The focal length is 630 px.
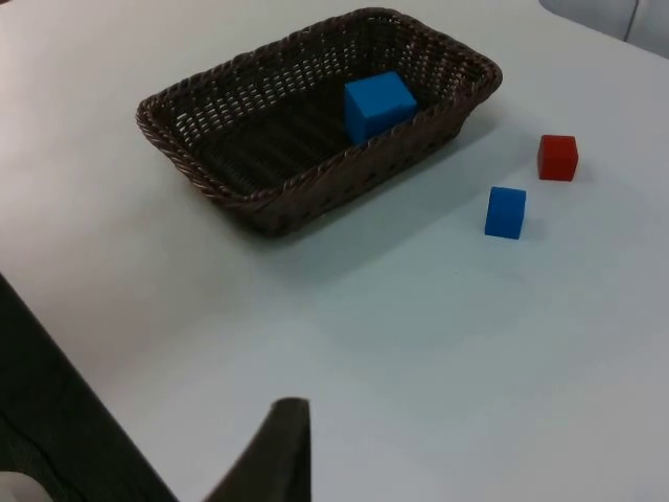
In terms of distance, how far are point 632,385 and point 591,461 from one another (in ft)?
0.227

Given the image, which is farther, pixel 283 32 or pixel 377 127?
pixel 283 32

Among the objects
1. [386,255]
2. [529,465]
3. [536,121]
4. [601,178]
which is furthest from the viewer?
[536,121]

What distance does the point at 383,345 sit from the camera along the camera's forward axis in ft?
1.523

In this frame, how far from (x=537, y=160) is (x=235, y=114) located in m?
0.288

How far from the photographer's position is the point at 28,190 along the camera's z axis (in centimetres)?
59.0

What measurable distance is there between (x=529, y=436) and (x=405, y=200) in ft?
0.779

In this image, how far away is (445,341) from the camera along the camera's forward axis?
46.5 cm

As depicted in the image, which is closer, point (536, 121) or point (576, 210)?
point (576, 210)

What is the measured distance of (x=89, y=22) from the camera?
31.36 inches

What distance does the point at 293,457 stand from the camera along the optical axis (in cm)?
9.1

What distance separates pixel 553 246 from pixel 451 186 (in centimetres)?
10.6

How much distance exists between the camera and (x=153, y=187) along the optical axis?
0.588 m

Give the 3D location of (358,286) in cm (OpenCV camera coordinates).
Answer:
(2.0, 1.3, 50.3)

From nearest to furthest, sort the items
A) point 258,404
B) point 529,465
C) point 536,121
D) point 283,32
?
point 529,465
point 258,404
point 536,121
point 283,32

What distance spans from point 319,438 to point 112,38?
1.912 feet

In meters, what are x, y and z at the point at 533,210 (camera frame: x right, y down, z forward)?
(0.173, -0.051, 0.555)

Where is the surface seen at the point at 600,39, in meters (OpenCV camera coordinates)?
(0.307, -0.264, 0.739)

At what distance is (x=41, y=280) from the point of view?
0.517m

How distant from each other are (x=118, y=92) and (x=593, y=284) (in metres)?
0.515

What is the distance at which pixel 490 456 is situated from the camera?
15.98 inches

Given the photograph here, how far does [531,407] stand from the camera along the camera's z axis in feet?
1.404

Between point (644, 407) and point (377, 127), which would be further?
point (377, 127)
